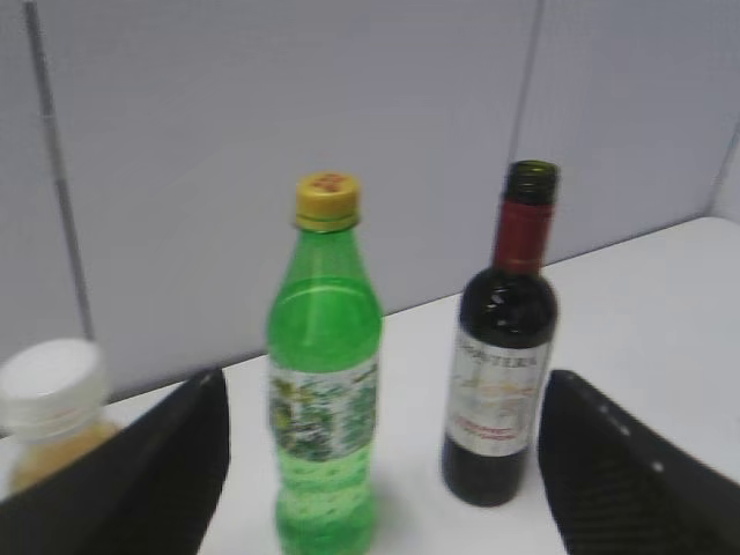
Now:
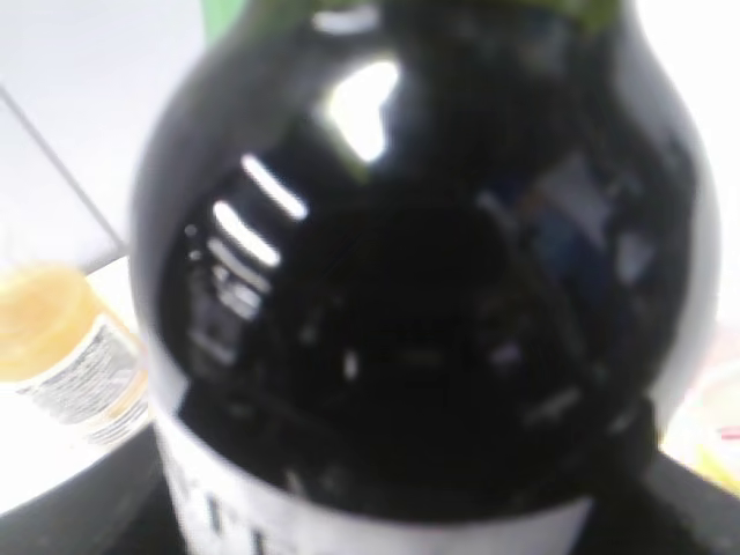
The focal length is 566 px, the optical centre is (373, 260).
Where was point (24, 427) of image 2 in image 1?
out of view
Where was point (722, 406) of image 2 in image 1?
out of view
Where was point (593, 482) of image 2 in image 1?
on the gripper
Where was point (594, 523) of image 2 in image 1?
on the gripper
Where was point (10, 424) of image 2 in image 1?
out of view
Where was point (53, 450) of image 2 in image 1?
out of view
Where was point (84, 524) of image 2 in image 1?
on the gripper
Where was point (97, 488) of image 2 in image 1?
on the gripper
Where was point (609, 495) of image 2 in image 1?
on the gripper
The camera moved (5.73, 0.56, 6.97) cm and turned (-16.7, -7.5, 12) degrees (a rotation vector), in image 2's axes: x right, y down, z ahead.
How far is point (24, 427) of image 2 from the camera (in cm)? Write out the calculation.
Same point in image 1: out of view, so can't triangulate
Depth by eye ≈ 33.4 cm
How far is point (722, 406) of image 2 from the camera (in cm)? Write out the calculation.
Same point in image 1: out of view, so can't triangulate
Depth by eye ≈ 27.9 cm
